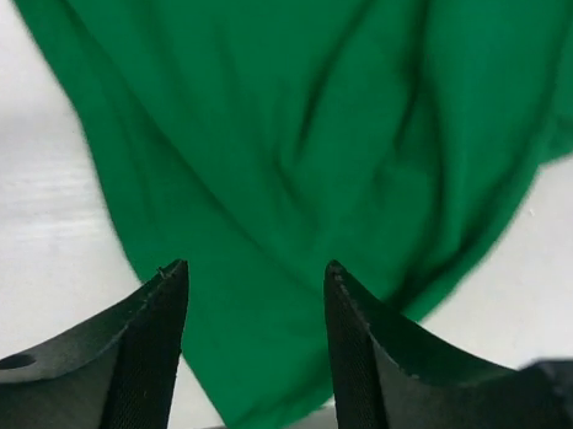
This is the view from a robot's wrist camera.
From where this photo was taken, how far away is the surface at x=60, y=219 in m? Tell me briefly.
Close to 0.24 m.

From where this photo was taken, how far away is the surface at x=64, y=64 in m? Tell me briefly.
It's about 0.21 m away.

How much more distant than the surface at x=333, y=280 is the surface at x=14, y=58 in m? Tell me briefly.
It's 0.08 m farther away.

